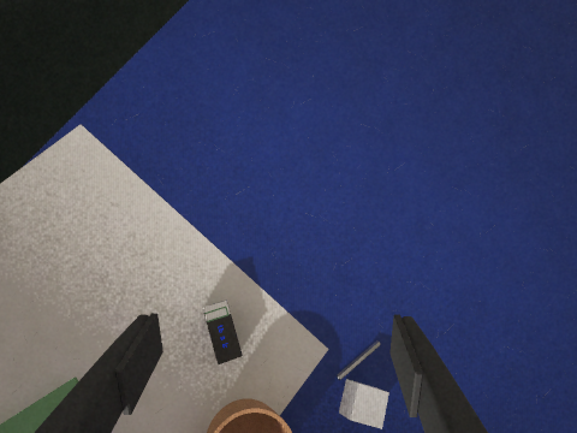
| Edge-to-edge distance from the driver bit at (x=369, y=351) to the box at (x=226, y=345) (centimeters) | 11.8 |
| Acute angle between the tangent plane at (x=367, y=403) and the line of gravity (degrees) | 90 |
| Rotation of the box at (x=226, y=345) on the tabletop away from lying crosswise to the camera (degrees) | 72 |
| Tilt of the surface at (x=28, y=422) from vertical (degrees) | 90 |
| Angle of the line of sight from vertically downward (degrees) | 19 |
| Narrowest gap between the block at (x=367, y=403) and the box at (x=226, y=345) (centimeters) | 13.2 |
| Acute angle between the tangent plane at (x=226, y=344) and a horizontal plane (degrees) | 0 |
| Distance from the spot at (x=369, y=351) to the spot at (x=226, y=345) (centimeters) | 17.7 |
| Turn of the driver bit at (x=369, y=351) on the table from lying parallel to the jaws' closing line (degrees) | 36 |
